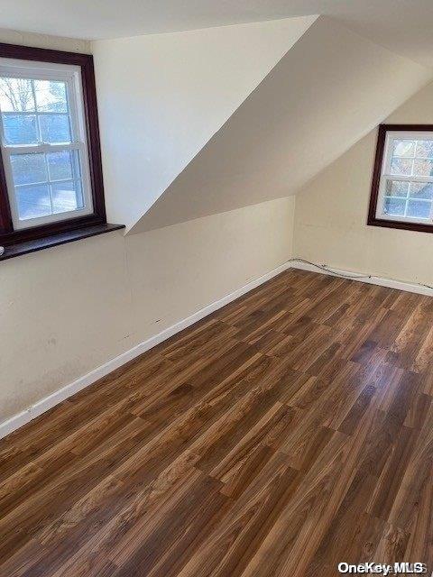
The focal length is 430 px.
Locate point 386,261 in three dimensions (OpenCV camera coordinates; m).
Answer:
(1.86, -0.29, 4.68)

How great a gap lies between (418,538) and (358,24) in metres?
2.37

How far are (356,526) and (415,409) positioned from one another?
41.7 inches

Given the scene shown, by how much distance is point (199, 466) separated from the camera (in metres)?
2.25

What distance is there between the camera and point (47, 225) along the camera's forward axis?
2586 mm

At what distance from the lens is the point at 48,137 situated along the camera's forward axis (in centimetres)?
254

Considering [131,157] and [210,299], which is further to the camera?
[210,299]

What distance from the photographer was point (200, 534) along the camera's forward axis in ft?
6.17

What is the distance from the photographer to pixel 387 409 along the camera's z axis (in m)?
2.71

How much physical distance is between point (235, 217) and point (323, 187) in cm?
135

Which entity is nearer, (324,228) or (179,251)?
(179,251)

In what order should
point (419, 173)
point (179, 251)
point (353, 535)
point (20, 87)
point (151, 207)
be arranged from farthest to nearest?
point (419, 173) > point (179, 251) > point (151, 207) > point (20, 87) > point (353, 535)

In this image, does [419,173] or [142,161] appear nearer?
[142,161]

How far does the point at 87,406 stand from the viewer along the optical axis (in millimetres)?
2713

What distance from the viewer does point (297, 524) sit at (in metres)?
1.93

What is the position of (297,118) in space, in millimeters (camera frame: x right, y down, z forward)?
(534, -1124, 2832)

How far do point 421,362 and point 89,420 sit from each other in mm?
2419

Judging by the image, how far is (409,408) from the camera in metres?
2.72

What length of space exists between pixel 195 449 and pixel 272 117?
200 centimetres

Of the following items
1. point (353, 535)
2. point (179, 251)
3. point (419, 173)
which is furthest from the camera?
point (419, 173)

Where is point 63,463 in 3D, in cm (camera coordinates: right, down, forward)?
(-81, 92, 226)

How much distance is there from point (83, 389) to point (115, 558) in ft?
4.22

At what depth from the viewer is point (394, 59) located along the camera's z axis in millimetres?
2865
